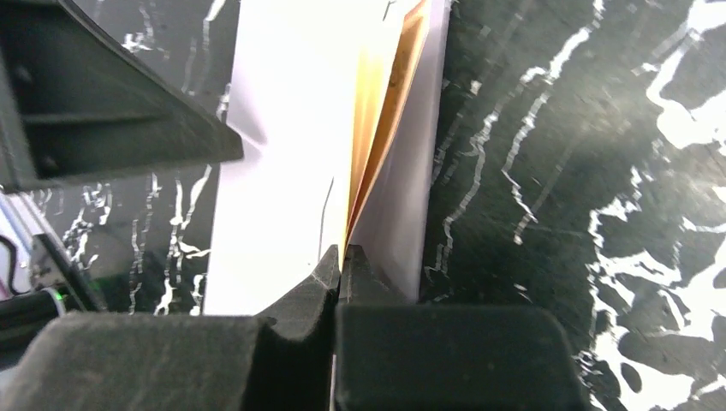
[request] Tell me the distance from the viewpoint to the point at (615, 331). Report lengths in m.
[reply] 0.122 metres
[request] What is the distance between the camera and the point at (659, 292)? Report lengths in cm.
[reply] 11.5 centimetres
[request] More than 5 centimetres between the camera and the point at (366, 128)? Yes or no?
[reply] yes
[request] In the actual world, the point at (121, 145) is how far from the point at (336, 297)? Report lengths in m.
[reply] 0.117 metres
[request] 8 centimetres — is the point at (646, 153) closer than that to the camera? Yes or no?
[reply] no
